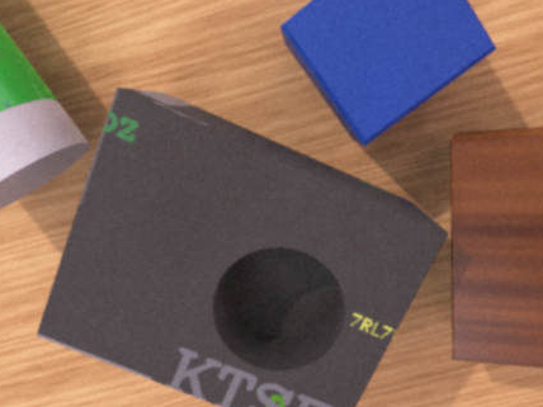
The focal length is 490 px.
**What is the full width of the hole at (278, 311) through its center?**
about 37 millimetres

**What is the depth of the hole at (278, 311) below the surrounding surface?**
about 22 millimetres

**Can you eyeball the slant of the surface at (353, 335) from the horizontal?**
about 0°

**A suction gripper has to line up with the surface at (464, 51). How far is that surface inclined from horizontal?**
about 0°

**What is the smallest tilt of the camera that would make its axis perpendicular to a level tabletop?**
about 11°

